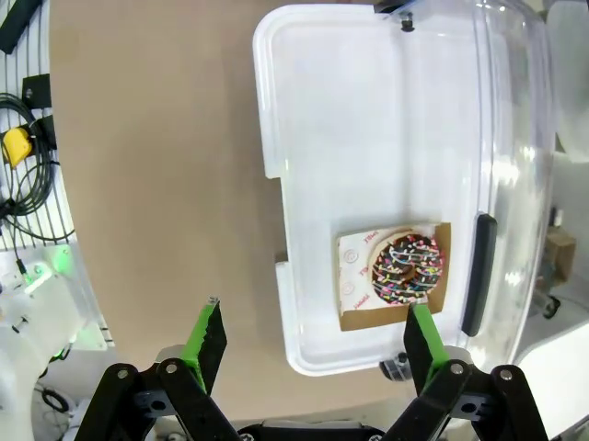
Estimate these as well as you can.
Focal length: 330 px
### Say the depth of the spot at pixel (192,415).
Depth: 77mm.

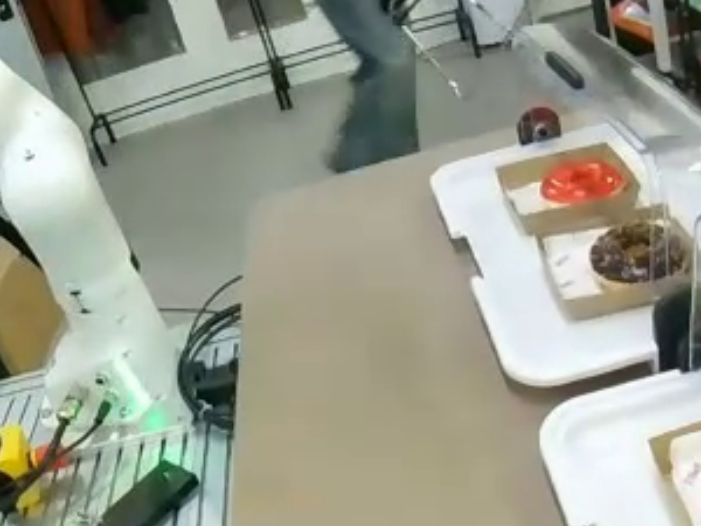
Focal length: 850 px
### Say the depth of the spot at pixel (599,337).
Depth: 736mm.

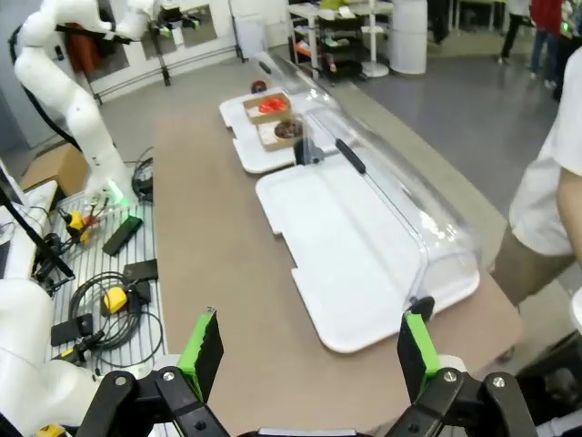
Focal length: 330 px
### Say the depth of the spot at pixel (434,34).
Depth: 3772mm.

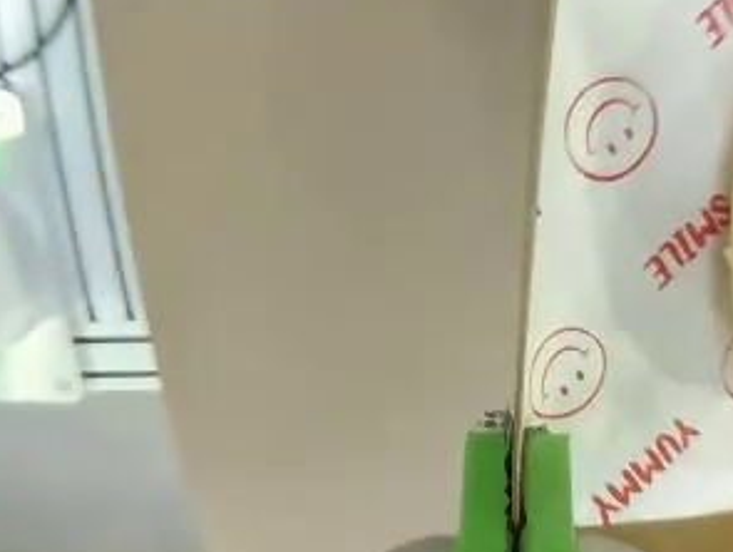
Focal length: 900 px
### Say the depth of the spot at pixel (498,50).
Depth: 401mm.

